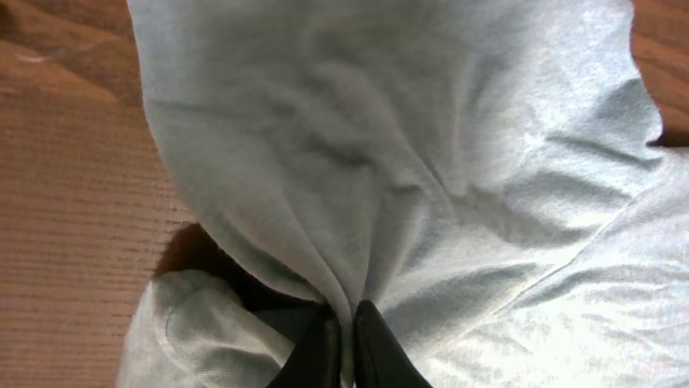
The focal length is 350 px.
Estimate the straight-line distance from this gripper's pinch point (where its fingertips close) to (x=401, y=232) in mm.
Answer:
50

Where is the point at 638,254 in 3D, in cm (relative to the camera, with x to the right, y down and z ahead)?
(13.8, 2.8, 16.4)

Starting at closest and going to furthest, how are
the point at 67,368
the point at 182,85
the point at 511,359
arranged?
the point at 182,85 → the point at 67,368 → the point at 511,359

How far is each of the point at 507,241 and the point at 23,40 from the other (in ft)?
0.595

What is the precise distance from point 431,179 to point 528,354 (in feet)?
0.349

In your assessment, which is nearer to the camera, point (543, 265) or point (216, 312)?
point (216, 312)

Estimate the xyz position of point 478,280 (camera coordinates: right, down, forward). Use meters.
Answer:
(0.056, 0.037, 0.150)

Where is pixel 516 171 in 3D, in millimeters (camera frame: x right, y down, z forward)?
(68, -9, 141)

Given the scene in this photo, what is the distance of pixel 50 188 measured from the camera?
11.5 centimetres

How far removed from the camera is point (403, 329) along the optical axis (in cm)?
14.9

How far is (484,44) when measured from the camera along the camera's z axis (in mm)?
122

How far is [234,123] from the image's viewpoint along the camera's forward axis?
118 millimetres

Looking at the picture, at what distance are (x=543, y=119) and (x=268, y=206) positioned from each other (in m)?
0.110

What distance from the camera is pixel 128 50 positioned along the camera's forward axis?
10.9cm

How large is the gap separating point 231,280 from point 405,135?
0.085m

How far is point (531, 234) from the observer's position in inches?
5.78

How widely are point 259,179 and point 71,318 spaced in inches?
3.47

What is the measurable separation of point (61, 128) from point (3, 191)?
0.029m

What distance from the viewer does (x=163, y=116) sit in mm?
114

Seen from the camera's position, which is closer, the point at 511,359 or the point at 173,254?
the point at 173,254

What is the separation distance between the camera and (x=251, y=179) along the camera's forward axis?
4.84 inches

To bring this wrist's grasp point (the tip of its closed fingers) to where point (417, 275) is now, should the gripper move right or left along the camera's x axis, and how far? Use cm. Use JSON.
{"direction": "right", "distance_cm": 3.0}

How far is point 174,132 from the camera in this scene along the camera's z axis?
0.379 ft

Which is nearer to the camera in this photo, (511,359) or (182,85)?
(182,85)

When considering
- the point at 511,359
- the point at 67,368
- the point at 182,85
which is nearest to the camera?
the point at 182,85

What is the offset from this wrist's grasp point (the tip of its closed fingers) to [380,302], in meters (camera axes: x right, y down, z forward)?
(0.015, 0.010, 0.048)

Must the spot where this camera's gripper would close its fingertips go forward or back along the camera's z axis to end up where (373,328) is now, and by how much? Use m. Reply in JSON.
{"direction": "back", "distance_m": 0.021}
